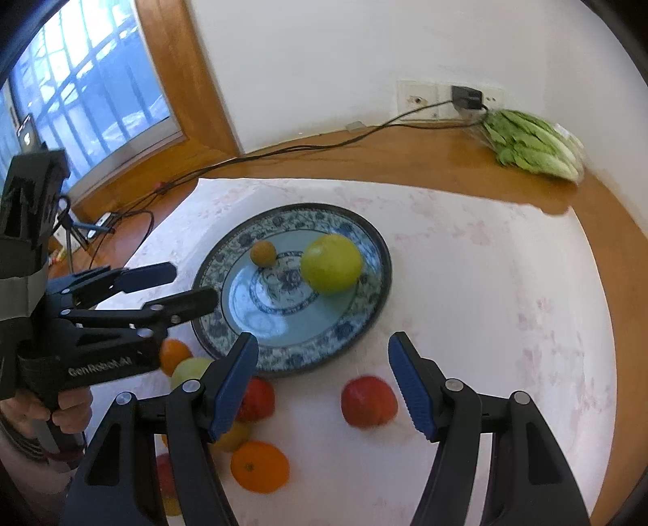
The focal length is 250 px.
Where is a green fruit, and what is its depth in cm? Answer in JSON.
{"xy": [331, 261], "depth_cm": 16.7}
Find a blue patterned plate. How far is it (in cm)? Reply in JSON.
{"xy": [300, 327], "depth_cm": 18.2}
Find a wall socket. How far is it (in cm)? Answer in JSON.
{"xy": [412, 94], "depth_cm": 37.4}
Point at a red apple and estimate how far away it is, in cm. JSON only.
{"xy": [369, 402], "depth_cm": 12.1}
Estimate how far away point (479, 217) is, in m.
0.225
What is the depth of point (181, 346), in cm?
16.7
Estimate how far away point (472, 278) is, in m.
0.183
